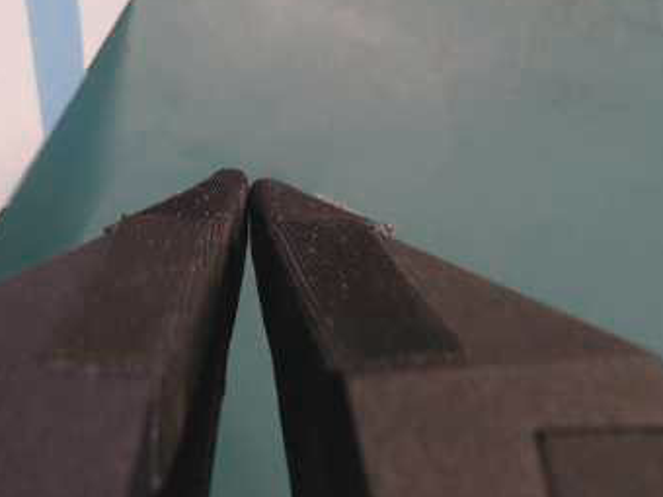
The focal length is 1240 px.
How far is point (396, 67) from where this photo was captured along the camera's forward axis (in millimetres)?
251

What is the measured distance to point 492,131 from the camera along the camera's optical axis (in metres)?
0.245

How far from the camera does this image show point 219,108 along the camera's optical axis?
240 millimetres

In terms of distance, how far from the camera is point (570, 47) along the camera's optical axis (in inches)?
10.20

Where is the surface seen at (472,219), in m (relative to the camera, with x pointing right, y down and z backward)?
(0.026, -0.006, -0.234)

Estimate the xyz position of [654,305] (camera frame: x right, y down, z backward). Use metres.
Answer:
(0.057, 0.010, -0.227)

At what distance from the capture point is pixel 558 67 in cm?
25.6

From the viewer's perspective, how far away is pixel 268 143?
0.237 metres

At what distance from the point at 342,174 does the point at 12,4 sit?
72mm

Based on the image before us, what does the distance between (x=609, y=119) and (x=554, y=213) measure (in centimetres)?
2.7

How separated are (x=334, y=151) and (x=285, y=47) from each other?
0.089 ft

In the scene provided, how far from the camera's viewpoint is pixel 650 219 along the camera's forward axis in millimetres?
238

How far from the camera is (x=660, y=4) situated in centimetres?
26.9

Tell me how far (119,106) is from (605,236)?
0.095m

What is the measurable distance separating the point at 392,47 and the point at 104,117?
0.061 meters

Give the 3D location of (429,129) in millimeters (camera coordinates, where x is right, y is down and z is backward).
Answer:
(19, -23, -244)

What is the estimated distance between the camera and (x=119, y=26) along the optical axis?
0.808 feet
